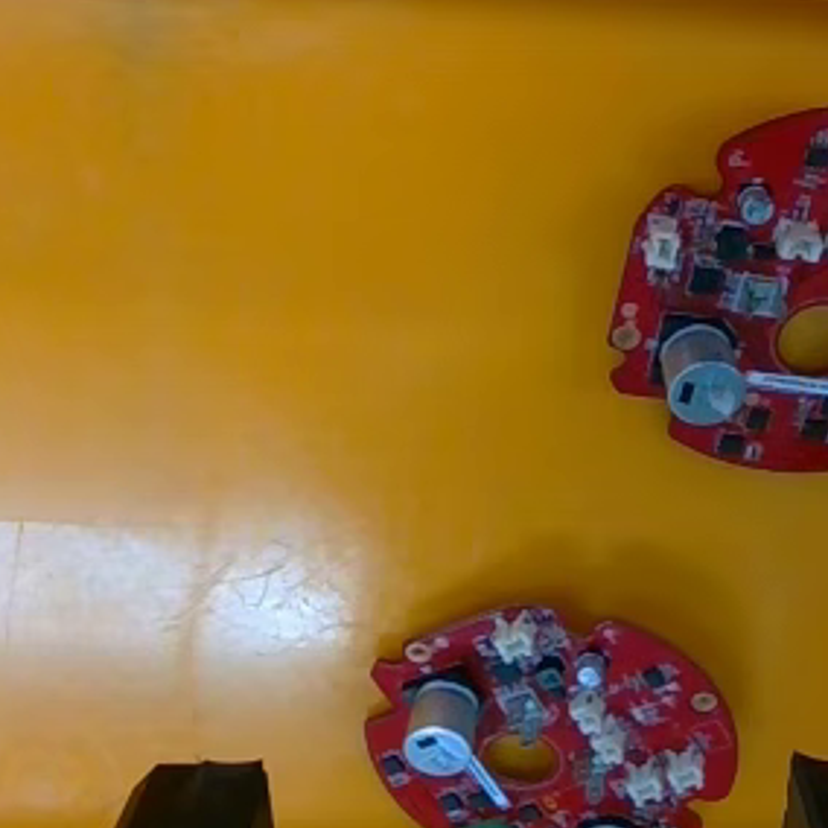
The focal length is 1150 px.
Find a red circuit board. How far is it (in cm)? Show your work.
Position in the image: (654, 701)
Edge pixels: (382, 780), (718, 691)
Size in pixels = sqrt((718 - 382)^2 + (780 - 691)^2) = 348 px
Actual size ≈ 9.0 cm
Distance = focal length * actual size / size in pixels = 1150 * 9.0 / 348 = 29.7 cm
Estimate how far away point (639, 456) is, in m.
0.266
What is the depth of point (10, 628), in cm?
27.2
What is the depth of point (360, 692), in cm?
28.5
